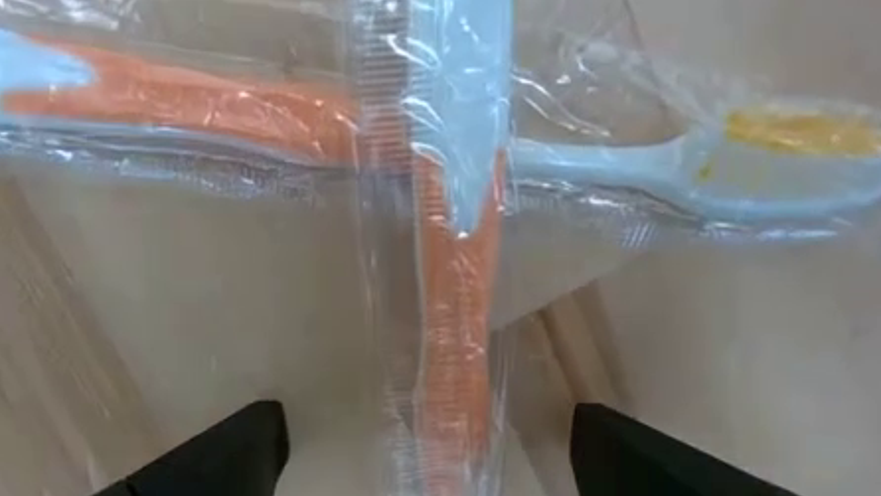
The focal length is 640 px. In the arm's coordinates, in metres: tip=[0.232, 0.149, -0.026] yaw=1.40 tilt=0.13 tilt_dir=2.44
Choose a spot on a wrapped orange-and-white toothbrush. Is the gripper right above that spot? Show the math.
Wrapped orange-and-white toothbrush: pixel (447, 275)
Spot straight below the gripper: (427, 426)
Offset right in the image ~ -0.001 m
Offset up in the image ~ 0.029 m
Image right, in the arm's axes = (cos(yaw), sin(yaw)) = (cos(1.40), sin(1.40)) = (0.170, 0.985)
Image up, in the arm's axes = (-sin(yaw), cos(yaw)) = (-0.985, 0.170)
Move = offset right * image right + offset up * image up = -0.001 * (0.170, 0.985) + 0.029 * (-0.985, 0.170) = (-0.029, 0.004) m
Target = tip + move = (0.232, 0.149) + (-0.029, 0.004) = (0.203, 0.153) m
Length of the move = sqrt((-0.029)**2 + 0.004**2) = 0.029 m
Lined up (within 0.02 m)? 0.029 >= 0.02, so no
